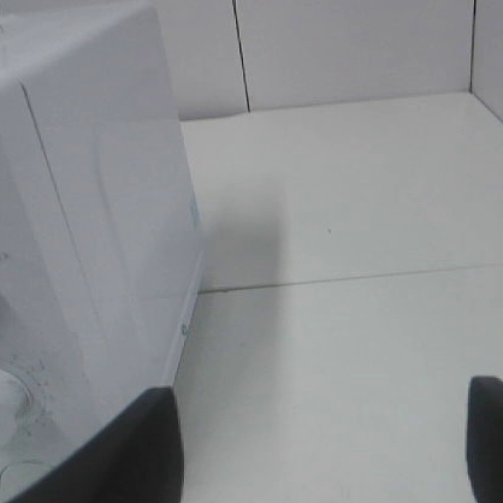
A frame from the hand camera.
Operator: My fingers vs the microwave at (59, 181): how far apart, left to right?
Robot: In the left-right direction, the microwave at (59, 181) is displaced from the claw by 11.0cm left.
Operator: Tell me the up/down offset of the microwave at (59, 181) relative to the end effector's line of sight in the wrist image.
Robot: In end-effector coordinates, the vertical delta from the gripper's pointing axis to the microwave at (59, 181) is 1.1cm up.
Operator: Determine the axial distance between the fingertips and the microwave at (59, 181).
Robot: Along the gripper's pointing direction, the microwave at (59, 181) lies ahead of the fingertips by 16.9cm.
